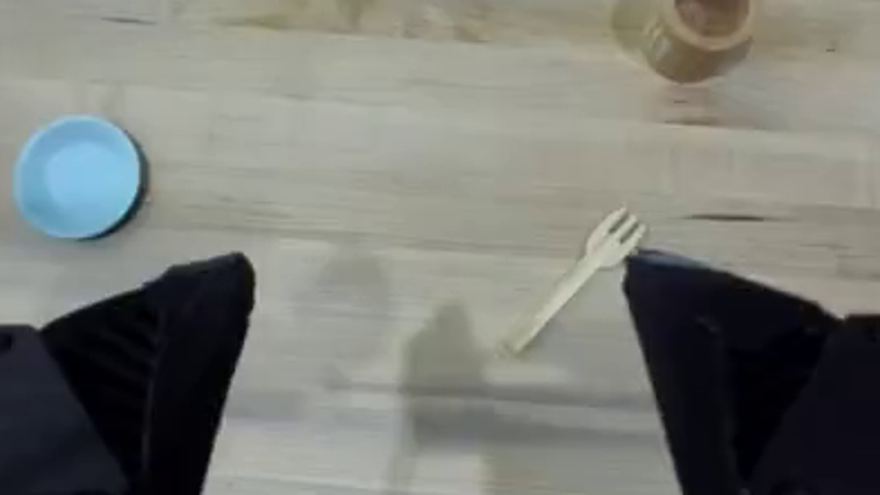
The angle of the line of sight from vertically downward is 7°.
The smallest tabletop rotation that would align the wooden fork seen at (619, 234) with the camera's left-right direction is 44°.
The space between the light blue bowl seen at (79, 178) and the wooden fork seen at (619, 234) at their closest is 24.4 cm.
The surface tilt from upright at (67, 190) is 88°.
